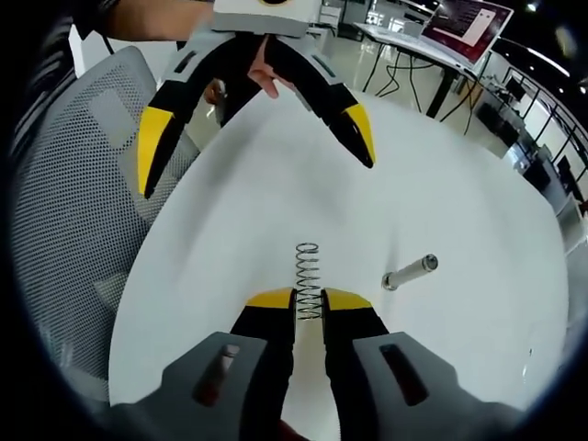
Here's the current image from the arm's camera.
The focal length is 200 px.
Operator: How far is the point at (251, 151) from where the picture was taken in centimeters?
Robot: 21.8 cm
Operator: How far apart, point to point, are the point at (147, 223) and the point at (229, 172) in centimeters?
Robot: 11.1 cm
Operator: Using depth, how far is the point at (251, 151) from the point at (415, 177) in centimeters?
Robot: 21.4 cm
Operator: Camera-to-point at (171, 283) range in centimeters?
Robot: 12.4 cm
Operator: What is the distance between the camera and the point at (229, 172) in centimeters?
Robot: 19.6 cm
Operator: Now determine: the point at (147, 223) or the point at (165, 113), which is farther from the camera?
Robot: the point at (147, 223)
